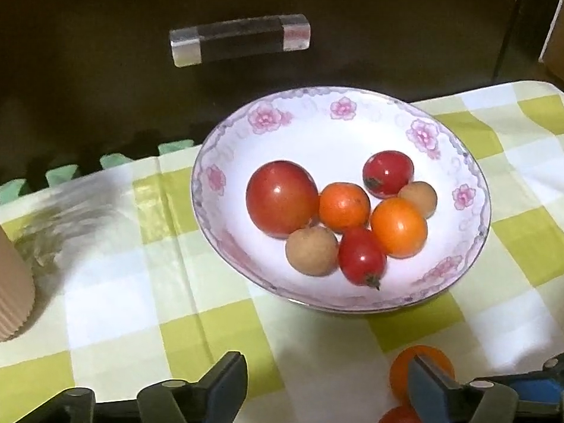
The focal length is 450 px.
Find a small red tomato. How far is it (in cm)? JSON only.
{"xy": [362, 259], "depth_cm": 24.0}
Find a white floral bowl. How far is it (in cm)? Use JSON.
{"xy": [323, 128], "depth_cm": 32.2}
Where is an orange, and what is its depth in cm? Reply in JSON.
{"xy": [399, 227], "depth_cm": 25.2}
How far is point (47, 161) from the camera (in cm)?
28.7
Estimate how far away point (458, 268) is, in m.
0.240
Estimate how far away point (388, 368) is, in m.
0.238
